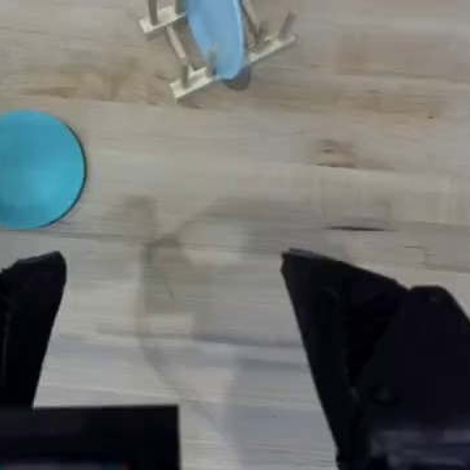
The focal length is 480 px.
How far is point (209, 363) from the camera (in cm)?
46.2
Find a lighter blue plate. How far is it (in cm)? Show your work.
Pixel: (26, 178)
Endpoints: (26, 110), (26, 227)
Apparent size = 227 - 110 = 117 px
Real size ≈ 11.4 cm
Distance from the camera = focal length × real size / apparent size = 480 × 11.4 / 117 = 46.8 cm
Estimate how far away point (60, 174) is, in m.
0.461
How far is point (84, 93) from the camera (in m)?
0.467
